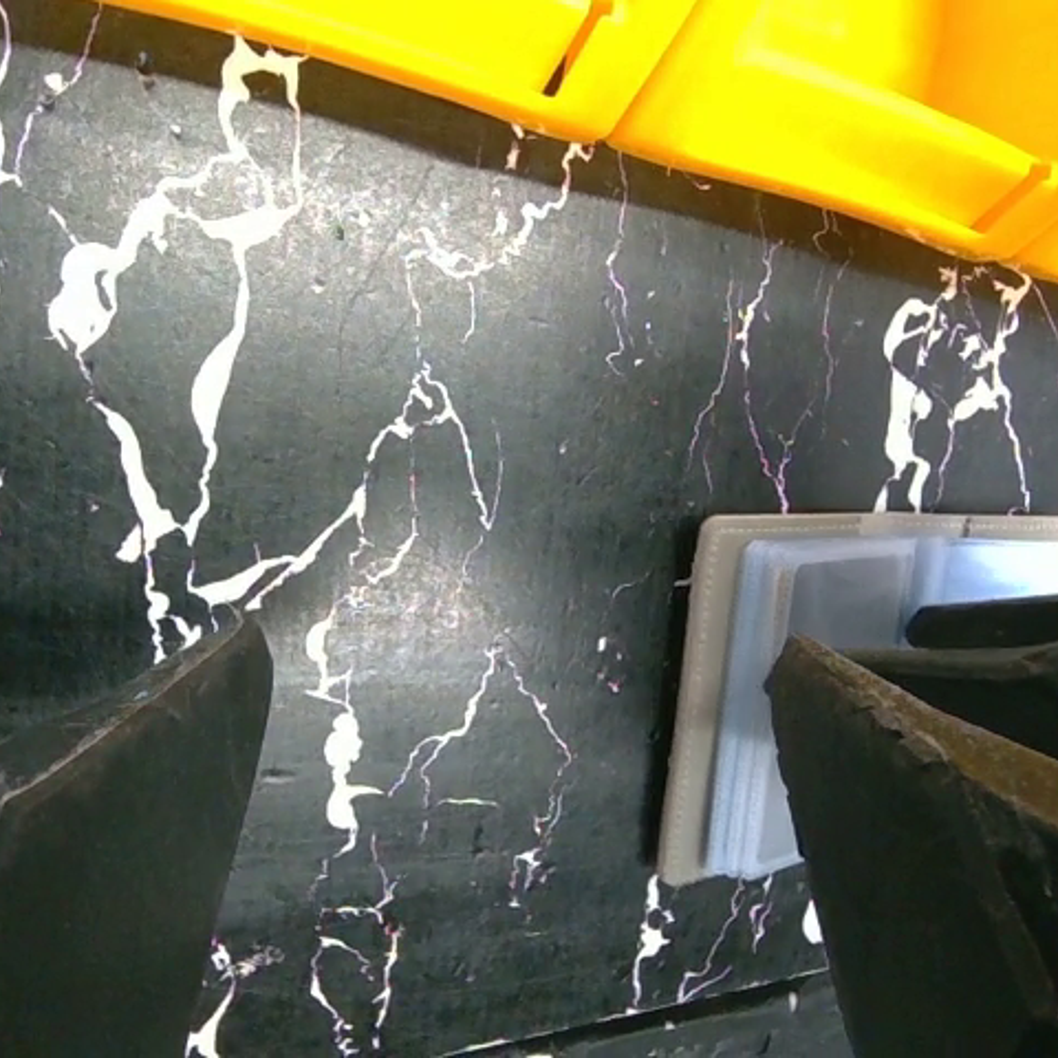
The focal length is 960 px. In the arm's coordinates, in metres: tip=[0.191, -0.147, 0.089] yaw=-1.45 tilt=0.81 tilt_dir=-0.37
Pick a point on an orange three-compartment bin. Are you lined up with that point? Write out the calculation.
Orange three-compartment bin: at (933, 133)
Spot straight below the gripper: (365, 561)
Offset right in the image ≈ 0.115 m
Offset up in the image ≈ 0.095 m
Image right, in the arm's axes = (cos(yaw), sin(yaw)) = (cos(-1.45), sin(-1.45)) = (0.121, -0.993)
Image up, in the arm's axes = (-sin(yaw), cos(yaw)) = (0.993, 0.121)
Move = offset right × image right + offset up × image up = 0.115 × (0.121, -0.993) + 0.095 × (0.993, 0.121) = (0.108, -0.103) m
New position = tip + move = (0.191, -0.147) + (0.108, -0.103) = (0.299, -0.250) m
Length of the move = √(0.108² + (-0.103)²) = 0.149 m
Lined up (within 0.02 m)? 0.149 ≥ 0.02, so no
